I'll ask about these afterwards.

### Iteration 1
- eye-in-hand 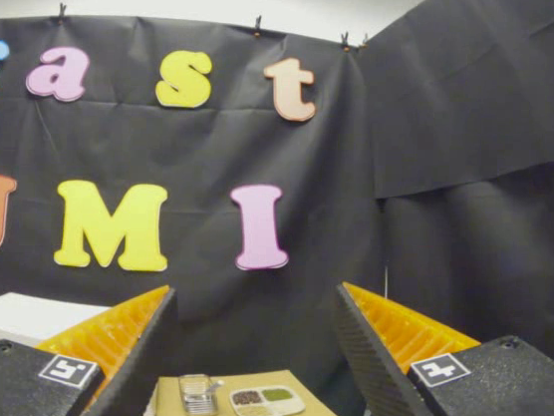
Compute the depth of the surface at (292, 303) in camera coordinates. 0.981 m

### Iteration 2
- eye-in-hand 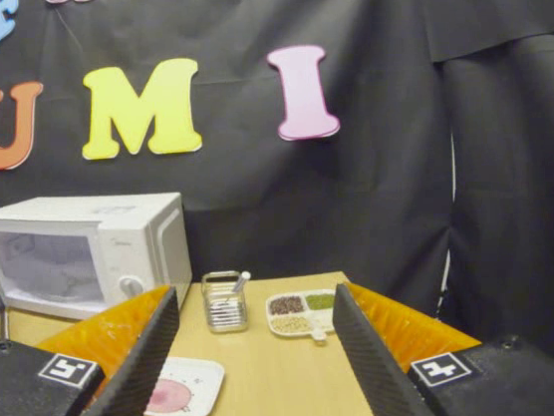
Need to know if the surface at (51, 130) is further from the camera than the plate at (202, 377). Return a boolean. True

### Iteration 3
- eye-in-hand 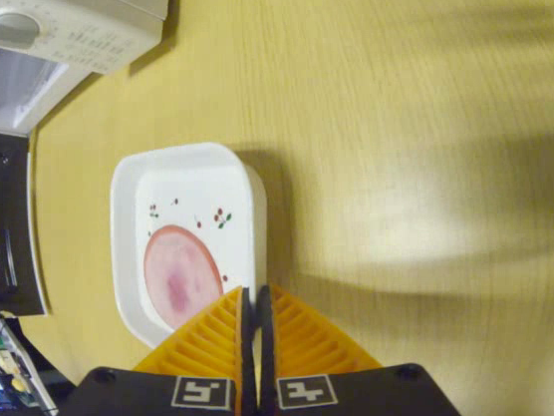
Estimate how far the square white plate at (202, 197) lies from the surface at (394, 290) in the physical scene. 0.123 m
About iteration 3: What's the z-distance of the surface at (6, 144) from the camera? 0.391 m

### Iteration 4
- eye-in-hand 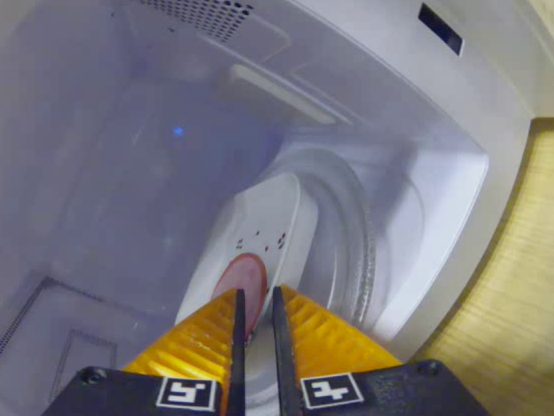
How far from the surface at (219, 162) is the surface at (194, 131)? 0.043 m
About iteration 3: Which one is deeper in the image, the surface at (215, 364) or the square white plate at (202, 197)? The square white plate at (202, 197)

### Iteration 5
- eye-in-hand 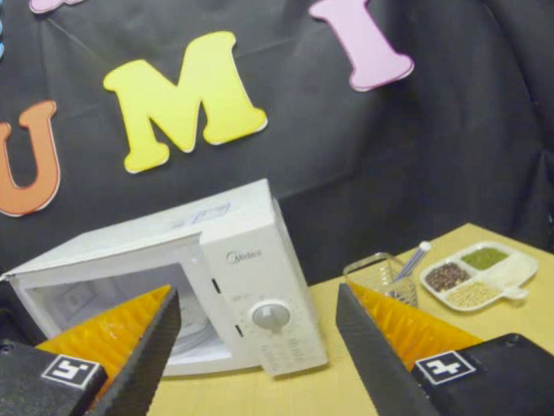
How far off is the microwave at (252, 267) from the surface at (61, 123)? 0.656 m
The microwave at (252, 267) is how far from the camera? 0.330 m
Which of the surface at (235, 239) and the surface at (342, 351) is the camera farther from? The surface at (342, 351)
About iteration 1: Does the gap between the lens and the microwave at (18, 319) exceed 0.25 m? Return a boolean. True
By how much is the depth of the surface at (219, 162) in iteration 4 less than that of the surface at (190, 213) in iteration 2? 0.506 m
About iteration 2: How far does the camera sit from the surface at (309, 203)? 0.837 m
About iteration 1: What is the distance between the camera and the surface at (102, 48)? 0.872 m
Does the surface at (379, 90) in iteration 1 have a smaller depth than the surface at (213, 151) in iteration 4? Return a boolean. False
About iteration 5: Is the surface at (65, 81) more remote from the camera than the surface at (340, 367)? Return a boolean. True
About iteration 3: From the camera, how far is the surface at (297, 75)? 0.169 m
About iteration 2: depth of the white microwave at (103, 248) 0.450 m
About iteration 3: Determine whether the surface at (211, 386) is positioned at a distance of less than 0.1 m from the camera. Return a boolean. True
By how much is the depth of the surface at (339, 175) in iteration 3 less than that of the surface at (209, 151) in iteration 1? 0.816 m
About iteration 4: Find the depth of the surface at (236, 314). 0.121 m
